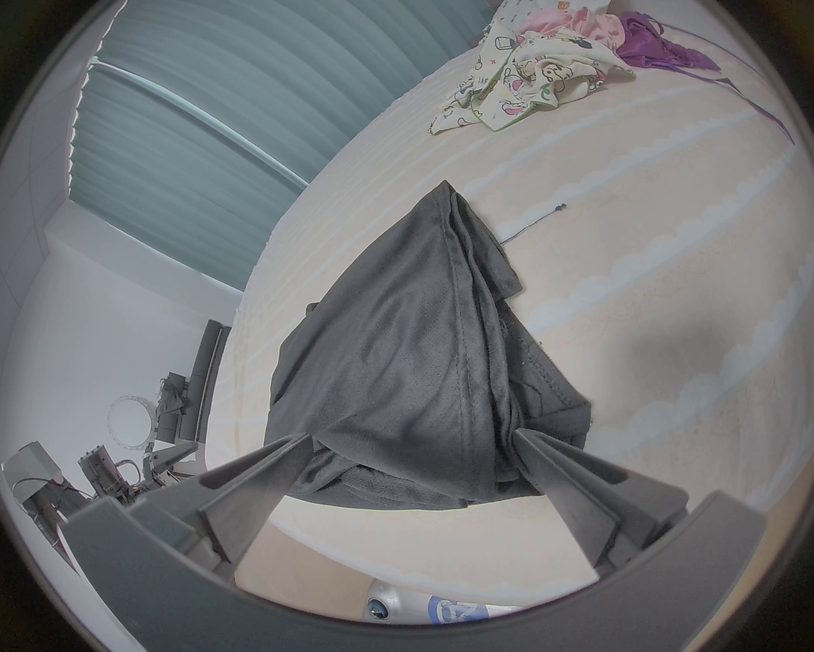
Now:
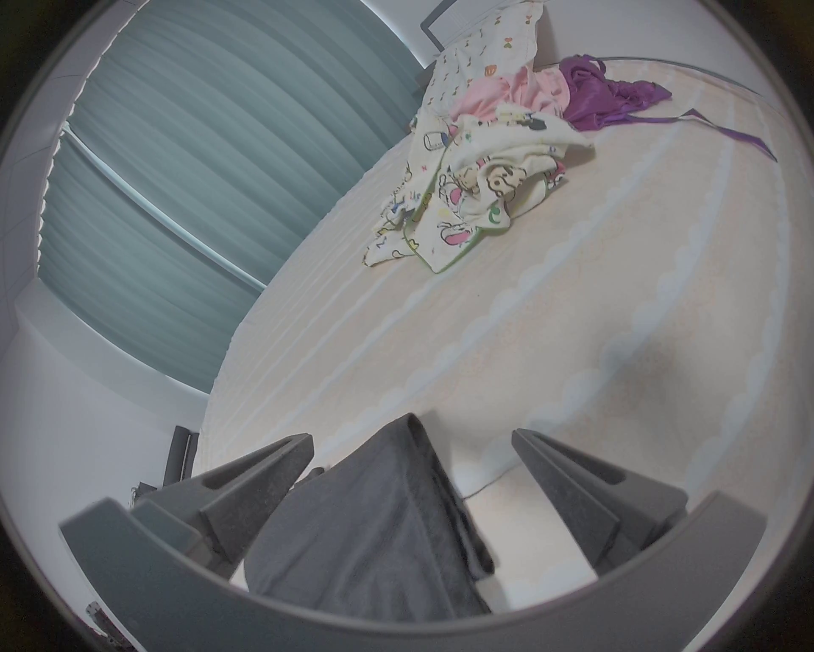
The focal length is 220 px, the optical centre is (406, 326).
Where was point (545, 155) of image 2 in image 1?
[588, 64]
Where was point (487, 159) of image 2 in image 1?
[543, 57]
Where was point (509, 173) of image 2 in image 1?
[559, 69]
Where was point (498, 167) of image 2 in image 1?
[551, 64]
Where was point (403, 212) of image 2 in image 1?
[471, 92]
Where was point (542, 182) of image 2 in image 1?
[585, 83]
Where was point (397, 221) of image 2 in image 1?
[463, 101]
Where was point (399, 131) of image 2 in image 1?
[464, 46]
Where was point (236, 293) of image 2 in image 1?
[280, 193]
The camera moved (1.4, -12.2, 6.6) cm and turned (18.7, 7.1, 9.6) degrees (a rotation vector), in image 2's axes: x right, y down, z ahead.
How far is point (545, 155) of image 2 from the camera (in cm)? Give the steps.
Match in image 1: (588, 64)
Lens distortion: too large to triangulate
Depth ≈ 14.5 cm
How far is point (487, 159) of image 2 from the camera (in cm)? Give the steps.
Match in image 1: (543, 57)
Lens distortion: too large to triangulate
Depth ≈ 15.7 cm
